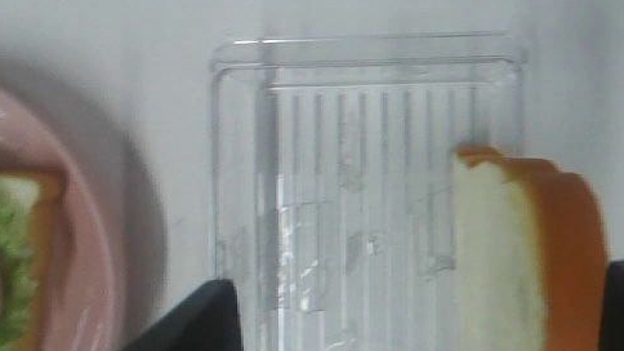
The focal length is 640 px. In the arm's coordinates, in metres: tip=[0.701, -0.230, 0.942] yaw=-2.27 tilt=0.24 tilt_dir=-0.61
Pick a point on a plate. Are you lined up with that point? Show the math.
Plate: pixel (87, 279)
Where the gripper would land: (407, 161)
Gap right in the image ≈ -0.152 m
Gap up in the image ≈ -0.056 m
Image right, in the arm's axes = (cos(yaw), sin(yaw)) = (cos(-2.27), sin(-2.27)) = (-0.644, -0.765)
Image up, in the arm's axes = (-sin(yaw), cos(yaw)) = (0.765, -0.644)
Move = gap right × image right + gap up × image up = -0.152 × (-0.644, -0.765) + (-0.056) × (0.765, -0.644) = (0.055, 0.152) m
Goal = tip + move = (0.701, -0.230) + (0.055, 0.152) = (0.756, -0.078) m
Length of the move = √(0.055² + 0.152²) = 0.162 m
Lined up (within 0.02 m)? 0.162 ≥ 0.02, so no
